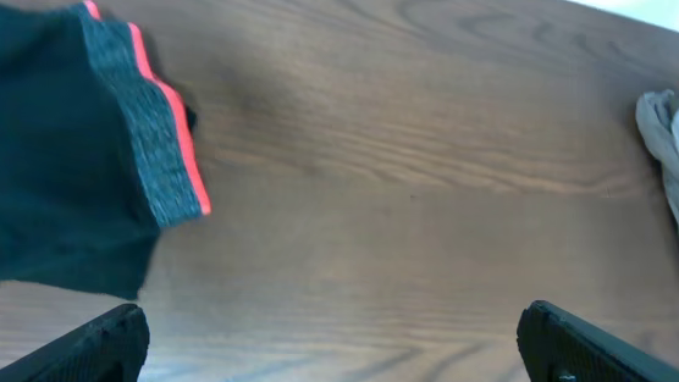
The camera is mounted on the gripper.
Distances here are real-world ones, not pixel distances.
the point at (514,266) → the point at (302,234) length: 10.4 inches
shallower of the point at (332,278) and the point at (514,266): The point at (332,278)
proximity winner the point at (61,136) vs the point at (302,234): The point at (61,136)
